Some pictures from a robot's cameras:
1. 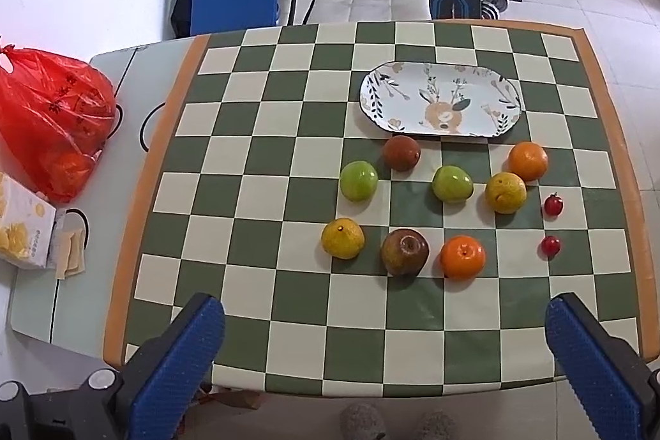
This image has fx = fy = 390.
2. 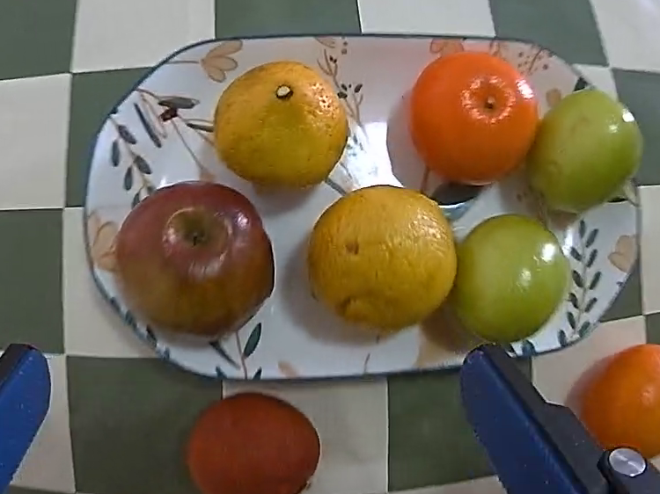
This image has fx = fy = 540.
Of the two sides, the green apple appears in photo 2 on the right.
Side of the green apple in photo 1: right.
